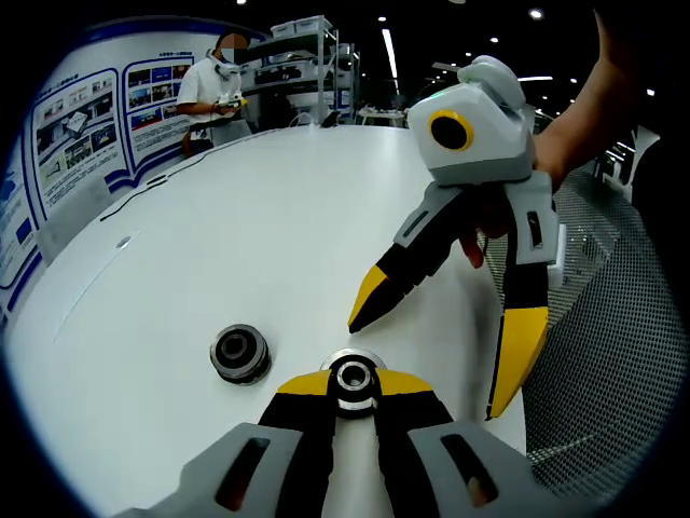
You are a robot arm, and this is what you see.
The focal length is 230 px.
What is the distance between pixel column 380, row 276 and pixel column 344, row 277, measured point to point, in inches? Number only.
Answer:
2.6
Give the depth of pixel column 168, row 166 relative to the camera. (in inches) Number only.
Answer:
64.5
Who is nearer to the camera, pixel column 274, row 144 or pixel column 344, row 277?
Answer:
pixel column 344, row 277
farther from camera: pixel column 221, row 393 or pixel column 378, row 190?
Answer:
pixel column 378, row 190
